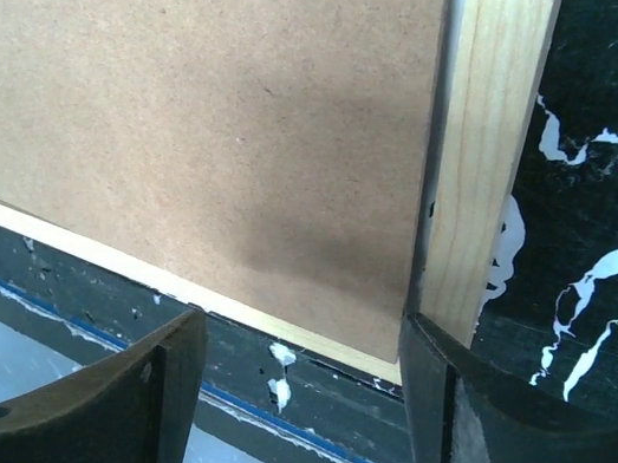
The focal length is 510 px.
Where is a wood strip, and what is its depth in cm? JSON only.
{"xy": [511, 0], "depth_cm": 9.4}
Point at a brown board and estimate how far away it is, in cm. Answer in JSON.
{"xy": [183, 110], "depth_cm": 14.8}
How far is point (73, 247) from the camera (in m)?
0.227
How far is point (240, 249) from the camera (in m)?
0.173
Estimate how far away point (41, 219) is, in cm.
22.7
